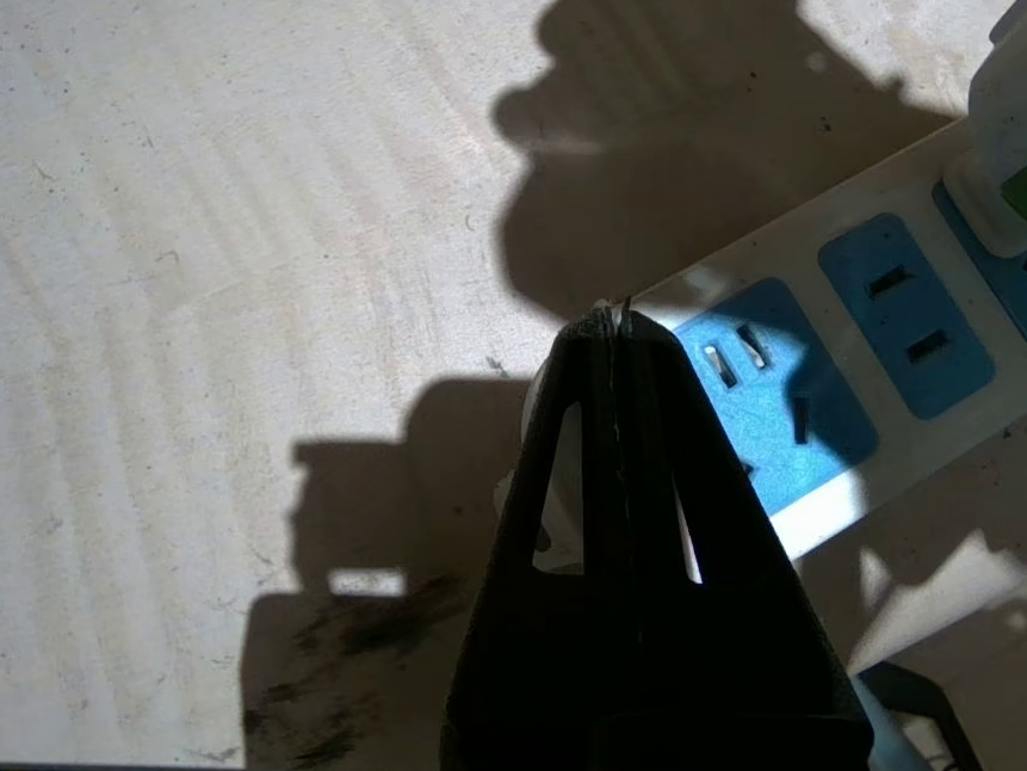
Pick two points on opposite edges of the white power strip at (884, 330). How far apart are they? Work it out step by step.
Physical span ~ 5.3 cm
Edges: (806, 204), (961, 453)
Span in the image = sqrt((961 - 806)**2 + (453 - 204)**2) = 293 px
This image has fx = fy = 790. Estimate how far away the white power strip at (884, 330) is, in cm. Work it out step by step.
Distance from the camera = focal length * physical span / span in the image = 790 * 5.3 / 293 = 14.3 cm
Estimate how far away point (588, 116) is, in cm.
17.1
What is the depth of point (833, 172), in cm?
17.5
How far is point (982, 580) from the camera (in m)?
0.177
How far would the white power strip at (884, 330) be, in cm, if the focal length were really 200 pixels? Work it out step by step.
Distance from the camera = focal length * physical span / span in the image = 200 * 5.3 / 293 = 3.6 cm
